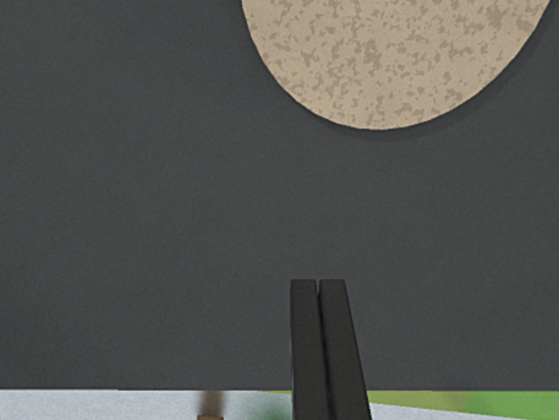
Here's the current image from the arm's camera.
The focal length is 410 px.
* **deeper of the coaster @ (393, 20) and the surface at (38, 200):** the surface at (38, 200)
* **camera range to the surface at (376, 131):** 16 centimetres
* **larger camera distance the surface at (507, 26) or the surface at (537, 390):** the surface at (537, 390)
* **estimated depth of the surface at (421, 83):** 15 centimetres
* **the surface at (228, 325) camera distance:** 22 centimetres
* **the surface at (143, 143) z distance from camera:** 16 centimetres
